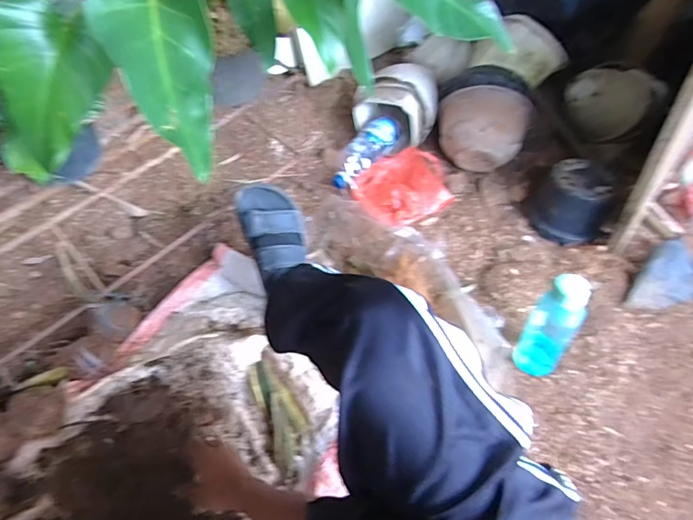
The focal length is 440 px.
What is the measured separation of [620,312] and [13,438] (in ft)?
3.640

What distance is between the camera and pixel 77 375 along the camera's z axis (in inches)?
30.25

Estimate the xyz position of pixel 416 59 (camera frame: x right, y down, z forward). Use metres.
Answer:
(0.189, -0.549, 1.201)

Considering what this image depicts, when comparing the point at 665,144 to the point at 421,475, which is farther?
the point at 665,144

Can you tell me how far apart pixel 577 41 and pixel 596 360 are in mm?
893

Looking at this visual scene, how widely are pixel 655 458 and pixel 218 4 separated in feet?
3.264

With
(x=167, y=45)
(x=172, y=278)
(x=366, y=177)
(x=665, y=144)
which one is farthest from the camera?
(x=366, y=177)

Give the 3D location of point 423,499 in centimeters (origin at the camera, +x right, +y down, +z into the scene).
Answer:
(5.8, 18.1, 33.6)

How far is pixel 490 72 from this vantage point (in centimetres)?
102.3

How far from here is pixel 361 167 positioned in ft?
3.410

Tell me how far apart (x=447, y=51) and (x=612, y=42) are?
47.6 cm

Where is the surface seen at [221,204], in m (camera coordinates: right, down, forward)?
(-0.301, -0.134, 1.041)

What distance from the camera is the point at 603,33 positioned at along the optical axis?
48.67 inches

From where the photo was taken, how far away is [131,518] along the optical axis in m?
0.643

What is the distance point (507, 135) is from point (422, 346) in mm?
792

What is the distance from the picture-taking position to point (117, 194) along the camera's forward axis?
3.354ft

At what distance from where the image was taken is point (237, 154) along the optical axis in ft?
3.709

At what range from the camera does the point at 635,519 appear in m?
0.679

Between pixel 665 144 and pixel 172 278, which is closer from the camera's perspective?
pixel 665 144

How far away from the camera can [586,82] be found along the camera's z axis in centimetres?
108.3

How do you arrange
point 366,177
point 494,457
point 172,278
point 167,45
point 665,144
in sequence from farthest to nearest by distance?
point 366,177 > point 172,278 > point 665,144 > point 167,45 > point 494,457

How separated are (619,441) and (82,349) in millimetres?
925

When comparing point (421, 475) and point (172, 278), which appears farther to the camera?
point (172, 278)
